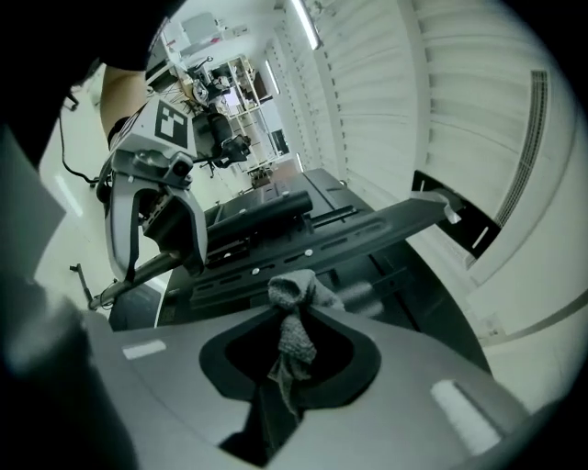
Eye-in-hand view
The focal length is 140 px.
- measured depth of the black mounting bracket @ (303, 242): 22.7 centimeters
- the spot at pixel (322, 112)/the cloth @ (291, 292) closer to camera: the cloth @ (291, 292)
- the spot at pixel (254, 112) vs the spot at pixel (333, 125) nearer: the spot at pixel (333, 125)
